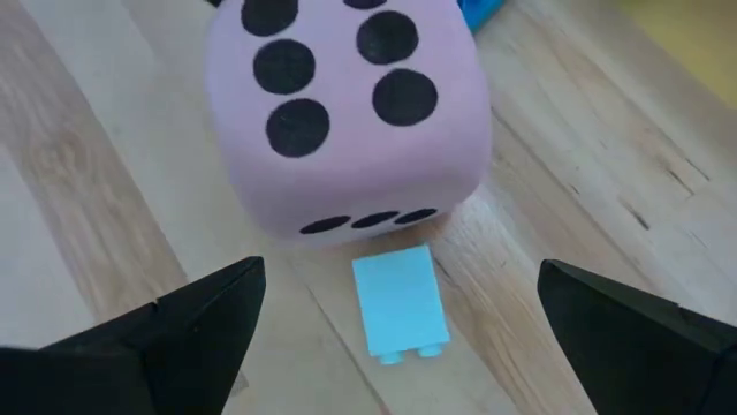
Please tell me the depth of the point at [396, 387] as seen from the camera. About 15.7cm.
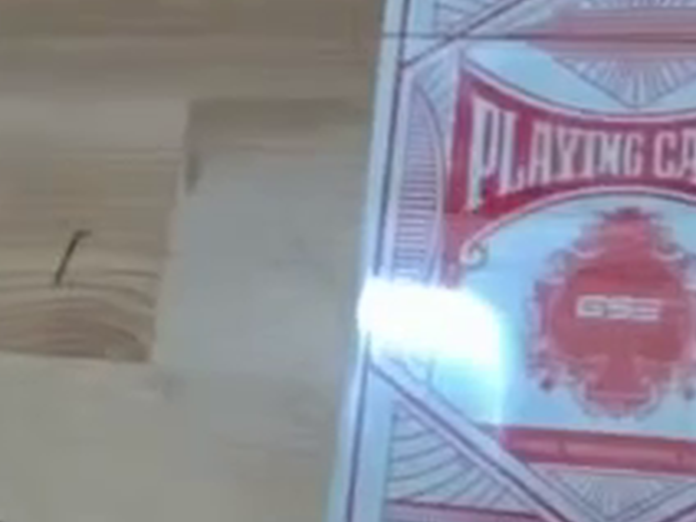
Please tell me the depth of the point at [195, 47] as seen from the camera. About 17.5cm.
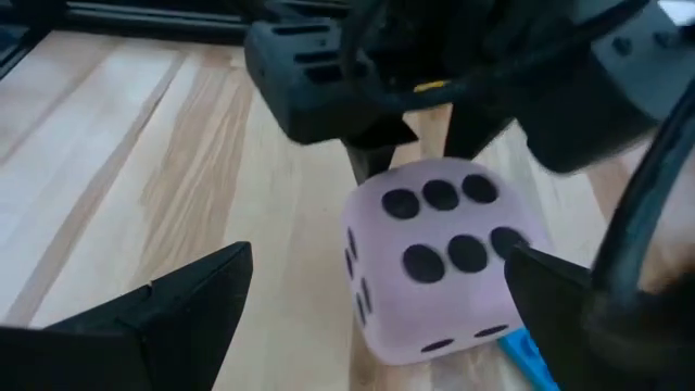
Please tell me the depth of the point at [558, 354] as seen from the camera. About 8.4cm.
